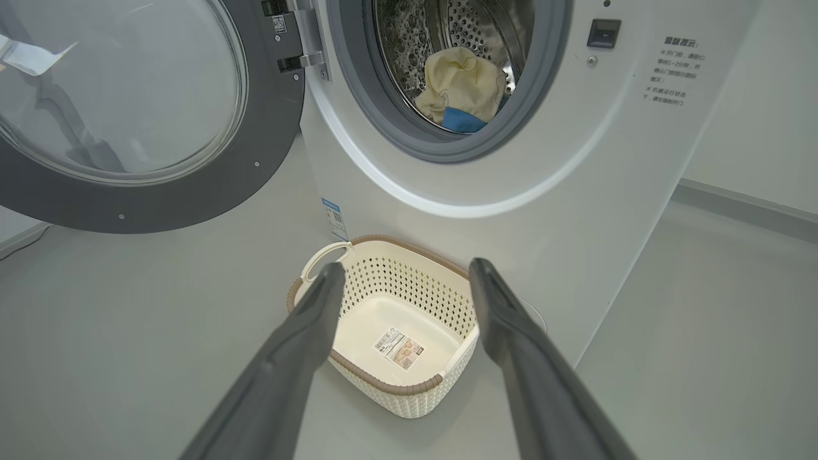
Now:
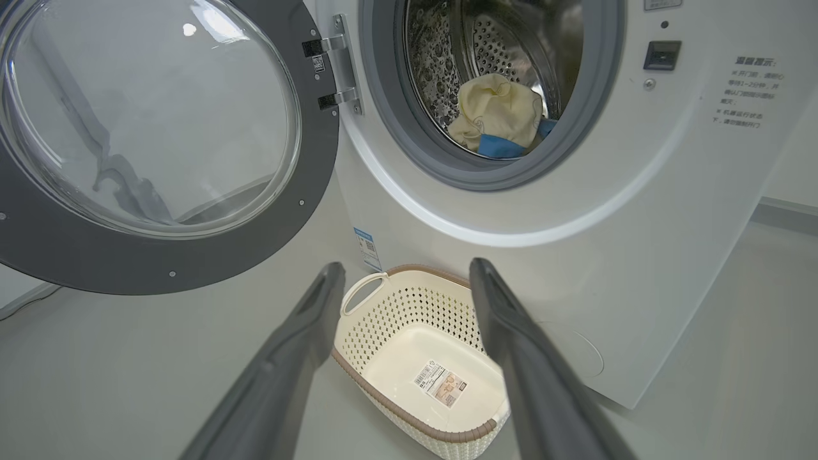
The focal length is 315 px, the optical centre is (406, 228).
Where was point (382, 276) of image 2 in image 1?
[346, 245]
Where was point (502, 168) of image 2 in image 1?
[461, 141]
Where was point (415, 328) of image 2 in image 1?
[378, 298]
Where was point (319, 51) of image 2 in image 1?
[284, 10]
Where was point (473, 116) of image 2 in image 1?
[439, 89]
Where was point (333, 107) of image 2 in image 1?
[297, 70]
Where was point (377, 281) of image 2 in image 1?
[340, 250]
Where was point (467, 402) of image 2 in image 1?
[422, 365]
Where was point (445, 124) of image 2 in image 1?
[413, 95]
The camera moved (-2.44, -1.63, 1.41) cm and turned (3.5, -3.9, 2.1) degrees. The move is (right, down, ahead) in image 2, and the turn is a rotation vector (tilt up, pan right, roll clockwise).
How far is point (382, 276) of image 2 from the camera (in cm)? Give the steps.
In image 1: (346, 245)
Lens distortion: small
Without the rotation = (346, 245) rotated by (-3.5, 3.9, -2.1) degrees = (369, 266)
Parallax in x = 369 − 382 = -13 px
Pixels from centre = 369 − 406 = -37 px
Depth = (focal length × move right − pixels from centre × move ahead) / parallax = (315 × (-2.44) − (-37) × 1.41) / (-13) = (-768.6 − (-52.17)) / (-13) = -716.43 / (-13) = 55.1 cm
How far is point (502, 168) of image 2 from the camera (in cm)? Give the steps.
In image 1: (461, 141)
Lens distortion: small
Without the rotation = (461, 141) rotated by (-3.5, 3.9, -2.1) degrees = (479, 158)
Parallax in x = 479 − 502 = -23 px
Pixels from centre = 479 − 406 = 73 px
Depth = (focal length × move right − pixels from centre × move ahead) / parallax = (315 × (-2.44) − 73 × 1.41) / (-23) = (-768.6 − 102.93) / (-23) = -871.53 / (-23) = 37.9 cm
